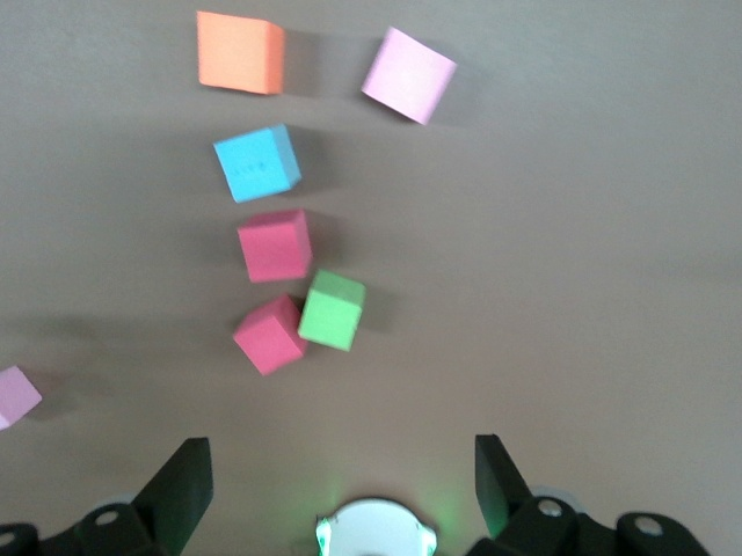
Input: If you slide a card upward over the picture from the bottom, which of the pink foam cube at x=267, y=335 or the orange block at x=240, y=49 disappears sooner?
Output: the pink foam cube
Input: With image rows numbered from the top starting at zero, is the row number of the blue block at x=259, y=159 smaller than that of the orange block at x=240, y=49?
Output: no
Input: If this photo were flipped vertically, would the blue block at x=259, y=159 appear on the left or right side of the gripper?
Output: left
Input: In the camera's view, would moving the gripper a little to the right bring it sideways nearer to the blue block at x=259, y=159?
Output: no
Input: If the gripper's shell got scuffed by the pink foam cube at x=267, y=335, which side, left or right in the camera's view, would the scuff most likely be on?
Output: left
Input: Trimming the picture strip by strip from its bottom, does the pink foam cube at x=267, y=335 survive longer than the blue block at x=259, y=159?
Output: no
